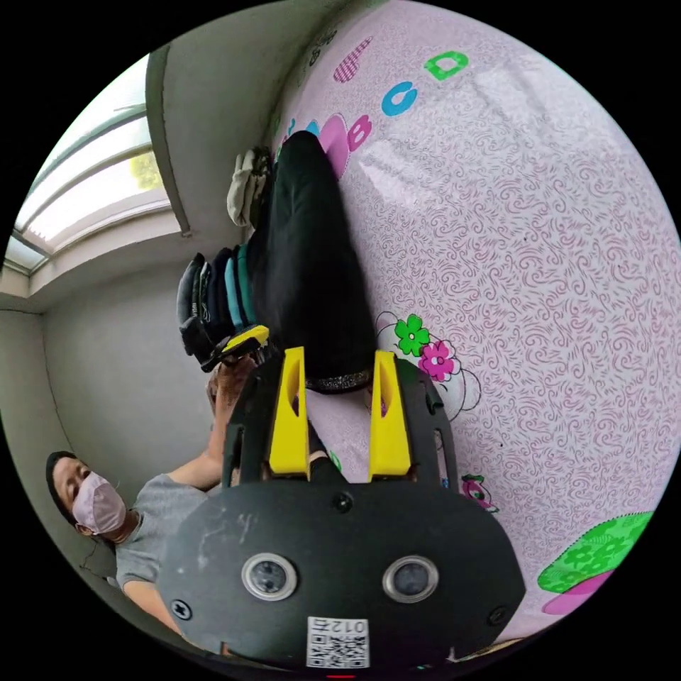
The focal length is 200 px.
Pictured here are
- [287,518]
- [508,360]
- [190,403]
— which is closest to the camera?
[287,518]

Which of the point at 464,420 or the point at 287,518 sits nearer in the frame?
the point at 287,518

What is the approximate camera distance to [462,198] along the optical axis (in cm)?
8.6

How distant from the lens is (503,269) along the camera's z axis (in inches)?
3.12

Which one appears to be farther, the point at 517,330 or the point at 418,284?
the point at 418,284

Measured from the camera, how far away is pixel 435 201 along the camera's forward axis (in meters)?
0.102

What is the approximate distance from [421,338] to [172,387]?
7.099ft

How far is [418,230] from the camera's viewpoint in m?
0.121

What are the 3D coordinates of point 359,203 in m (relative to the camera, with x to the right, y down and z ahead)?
(0.017, -0.139, 0.166)

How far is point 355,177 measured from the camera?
0.524ft

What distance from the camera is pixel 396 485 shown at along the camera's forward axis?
1.86 inches

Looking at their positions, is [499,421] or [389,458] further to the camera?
[499,421]

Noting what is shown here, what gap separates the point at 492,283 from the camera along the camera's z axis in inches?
3.41

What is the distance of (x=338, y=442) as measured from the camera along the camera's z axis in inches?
12.78

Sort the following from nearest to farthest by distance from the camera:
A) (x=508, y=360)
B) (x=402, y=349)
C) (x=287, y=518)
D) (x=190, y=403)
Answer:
(x=287, y=518) → (x=508, y=360) → (x=402, y=349) → (x=190, y=403)

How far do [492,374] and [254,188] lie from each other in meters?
0.676

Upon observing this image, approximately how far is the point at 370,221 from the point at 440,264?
85mm

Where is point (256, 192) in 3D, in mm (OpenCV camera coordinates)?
(-252, -451, 453)

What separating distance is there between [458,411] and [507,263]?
0.321ft

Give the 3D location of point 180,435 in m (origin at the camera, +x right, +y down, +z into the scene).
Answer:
(-1.645, 0.922, 1.504)

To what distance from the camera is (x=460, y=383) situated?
11.6 centimetres

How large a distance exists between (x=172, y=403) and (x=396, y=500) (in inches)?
88.35

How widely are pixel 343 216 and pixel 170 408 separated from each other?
222.2cm
